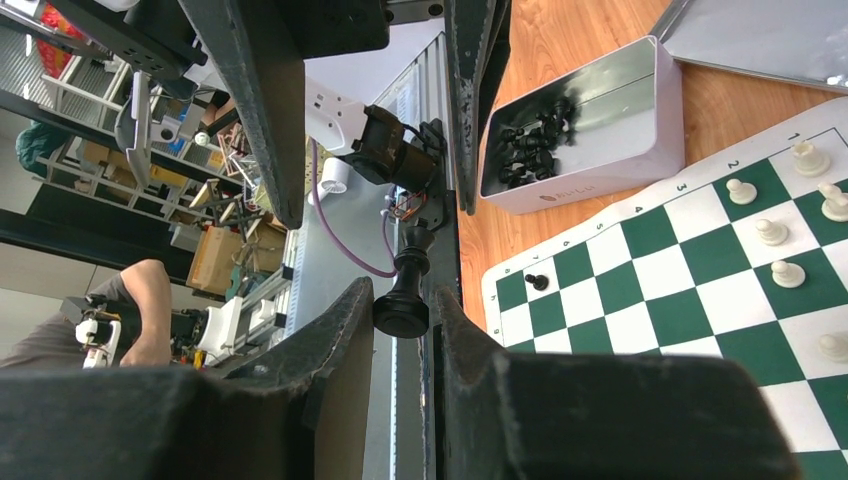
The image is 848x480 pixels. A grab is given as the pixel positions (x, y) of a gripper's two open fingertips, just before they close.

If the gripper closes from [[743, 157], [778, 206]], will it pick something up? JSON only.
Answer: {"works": false, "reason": "slips"}

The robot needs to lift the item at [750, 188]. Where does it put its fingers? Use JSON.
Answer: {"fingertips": [[727, 176], [754, 205]]}

